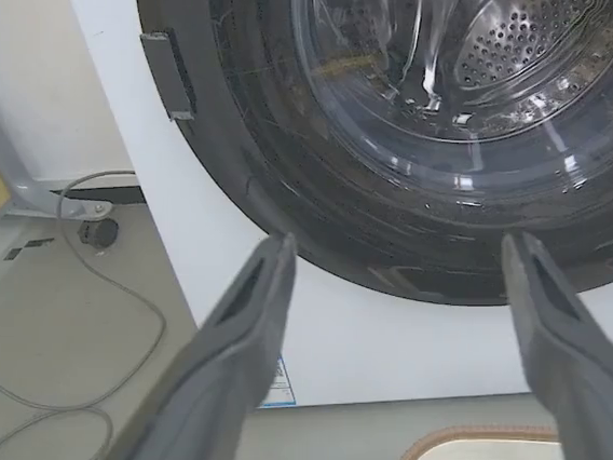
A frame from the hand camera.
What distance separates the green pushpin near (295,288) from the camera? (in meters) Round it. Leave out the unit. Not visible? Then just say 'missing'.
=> missing
